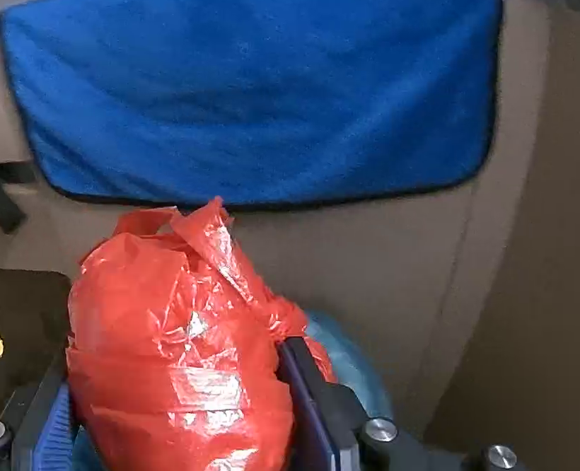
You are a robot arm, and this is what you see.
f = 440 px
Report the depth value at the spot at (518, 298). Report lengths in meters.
Looks like 0.340 meters.
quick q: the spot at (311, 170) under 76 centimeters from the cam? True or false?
True
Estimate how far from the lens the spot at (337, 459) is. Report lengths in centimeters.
Depth: 7.4 centimeters.
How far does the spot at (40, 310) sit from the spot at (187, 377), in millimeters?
Estimated: 326 millimeters.
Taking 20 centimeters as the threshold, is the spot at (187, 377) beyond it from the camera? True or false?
False
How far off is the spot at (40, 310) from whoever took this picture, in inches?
13.2 inches or so.
